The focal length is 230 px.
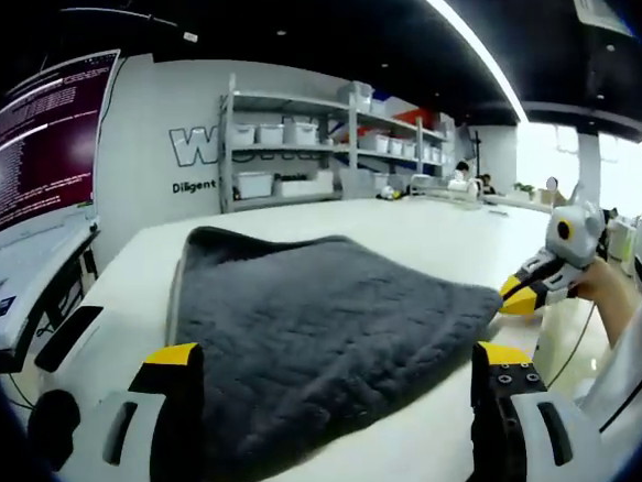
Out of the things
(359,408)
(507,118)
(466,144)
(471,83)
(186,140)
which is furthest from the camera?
(466,144)

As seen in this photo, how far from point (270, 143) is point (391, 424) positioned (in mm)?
2574

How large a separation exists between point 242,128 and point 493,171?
19.700 ft

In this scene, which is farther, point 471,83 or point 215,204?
point 471,83

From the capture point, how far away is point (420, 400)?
0.131 metres

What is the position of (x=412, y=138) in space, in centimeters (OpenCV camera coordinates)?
(180.8, -209.3, 413.7)

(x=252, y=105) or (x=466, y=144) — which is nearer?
(x=252, y=105)

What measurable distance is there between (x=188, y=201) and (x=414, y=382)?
2.798m

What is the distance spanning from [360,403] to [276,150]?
302.5 cm

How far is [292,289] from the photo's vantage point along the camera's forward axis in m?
0.287

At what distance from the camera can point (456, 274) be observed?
33.7 cm

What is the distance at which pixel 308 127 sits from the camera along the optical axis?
2.397 metres

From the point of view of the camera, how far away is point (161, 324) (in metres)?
0.225

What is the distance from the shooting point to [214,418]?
4.09 inches

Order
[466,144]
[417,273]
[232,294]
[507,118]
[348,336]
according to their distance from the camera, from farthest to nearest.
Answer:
[466,144], [507,118], [417,273], [232,294], [348,336]

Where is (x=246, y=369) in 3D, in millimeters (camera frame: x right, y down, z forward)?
(-57, 94, 149)

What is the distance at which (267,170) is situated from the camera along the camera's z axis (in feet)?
9.344

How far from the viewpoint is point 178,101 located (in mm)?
1989

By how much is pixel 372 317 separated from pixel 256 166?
9.390 ft

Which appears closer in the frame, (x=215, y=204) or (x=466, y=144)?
(x=215, y=204)

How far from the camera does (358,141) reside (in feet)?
10.910

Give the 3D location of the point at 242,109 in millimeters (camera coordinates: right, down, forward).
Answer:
(-969, -1590, 2405)

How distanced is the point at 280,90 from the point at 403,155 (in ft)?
6.928
